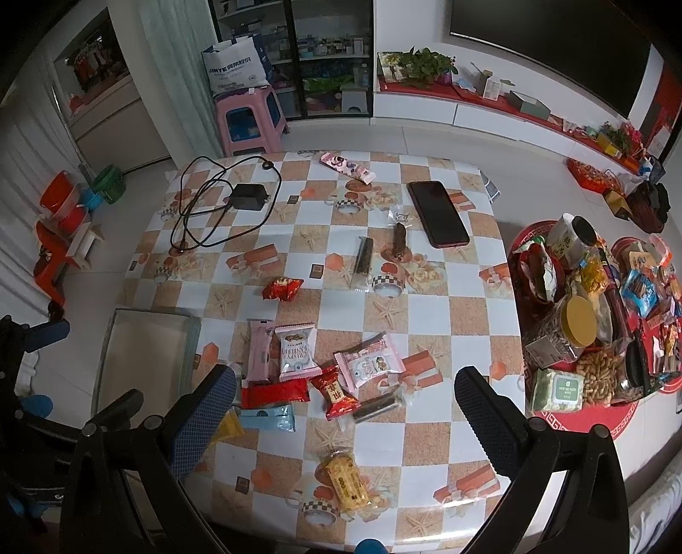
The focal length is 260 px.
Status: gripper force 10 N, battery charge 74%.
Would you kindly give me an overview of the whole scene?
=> The view looks down into a living space where a table with a checked, seashell-patterned cover holds wrapped snacks, a dark phone, a coiled black cable and a shallow tray. Two dark gripper arms reach in from the bottom, and jars and snack packets are crowded together on the right. In the background are a pink stool with bags on it, a glass-fronted cabinet, a potted plant and a large dark screen on the wall.
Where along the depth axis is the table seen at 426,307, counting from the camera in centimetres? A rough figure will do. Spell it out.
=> Thirty-nine centimetres
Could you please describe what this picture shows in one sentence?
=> A robot's grippers are positioned over a table with a checked cover, on which packaged snacks, a phone, a black cable and a tray are laid out.
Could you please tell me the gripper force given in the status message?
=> 10 N
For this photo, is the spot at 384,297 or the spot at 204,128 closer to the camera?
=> The spot at 384,297
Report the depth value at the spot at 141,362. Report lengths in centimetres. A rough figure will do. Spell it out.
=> Thirty-six centimetres
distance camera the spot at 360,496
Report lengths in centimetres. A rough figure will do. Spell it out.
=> Twenty-six centimetres
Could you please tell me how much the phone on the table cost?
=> The photo can't show its price.
